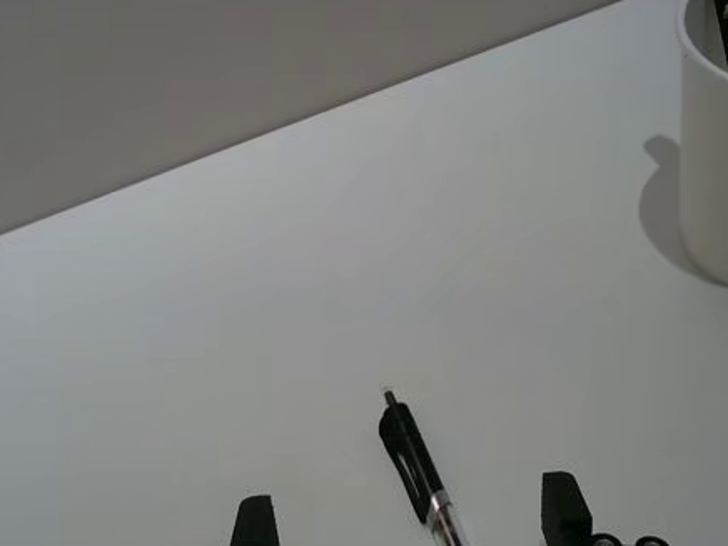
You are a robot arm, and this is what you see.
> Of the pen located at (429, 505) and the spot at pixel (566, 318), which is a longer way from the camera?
the spot at pixel (566, 318)
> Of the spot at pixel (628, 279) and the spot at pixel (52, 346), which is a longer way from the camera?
the spot at pixel (52, 346)
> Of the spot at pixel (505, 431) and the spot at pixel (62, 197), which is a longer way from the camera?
the spot at pixel (62, 197)
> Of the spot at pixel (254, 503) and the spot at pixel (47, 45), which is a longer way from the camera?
the spot at pixel (47, 45)
